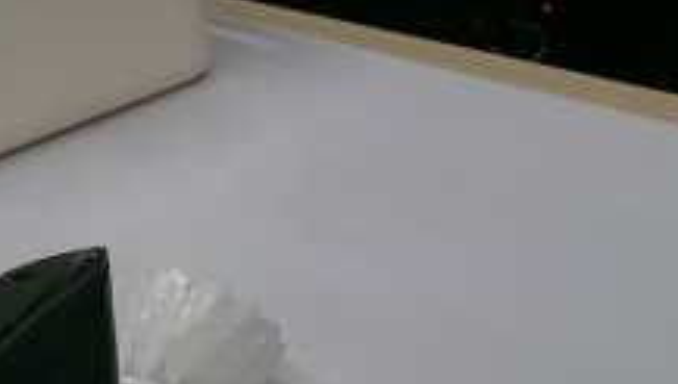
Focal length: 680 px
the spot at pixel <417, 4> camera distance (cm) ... 148.7
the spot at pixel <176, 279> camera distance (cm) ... 20.2
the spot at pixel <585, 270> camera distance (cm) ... 27.9
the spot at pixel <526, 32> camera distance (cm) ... 166.8
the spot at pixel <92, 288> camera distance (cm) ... 8.5
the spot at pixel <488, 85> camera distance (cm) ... 45.0
